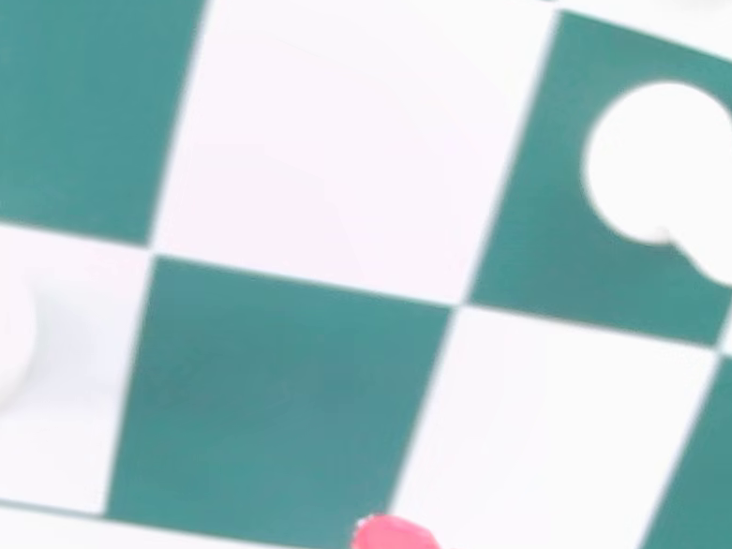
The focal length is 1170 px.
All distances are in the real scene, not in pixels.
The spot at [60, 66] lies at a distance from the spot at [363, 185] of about 3.6 centimetres.
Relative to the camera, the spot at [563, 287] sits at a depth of 13.8 centimetres.
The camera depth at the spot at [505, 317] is 13.8 centimetres.
